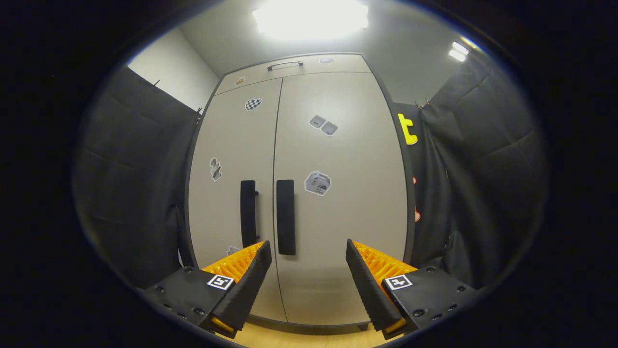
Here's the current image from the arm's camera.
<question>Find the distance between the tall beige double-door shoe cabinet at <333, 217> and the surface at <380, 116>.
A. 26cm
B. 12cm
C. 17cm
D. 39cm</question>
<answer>A</answer>
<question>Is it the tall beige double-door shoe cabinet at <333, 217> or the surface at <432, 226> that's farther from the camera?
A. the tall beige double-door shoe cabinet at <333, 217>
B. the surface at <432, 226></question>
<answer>B</answer>
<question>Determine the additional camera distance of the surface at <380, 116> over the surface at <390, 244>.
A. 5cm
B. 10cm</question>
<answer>A</answer>
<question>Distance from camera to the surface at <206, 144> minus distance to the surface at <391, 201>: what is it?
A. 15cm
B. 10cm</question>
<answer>B</answer>
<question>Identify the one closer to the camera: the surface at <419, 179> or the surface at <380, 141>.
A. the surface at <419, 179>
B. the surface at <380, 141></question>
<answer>B</answer>
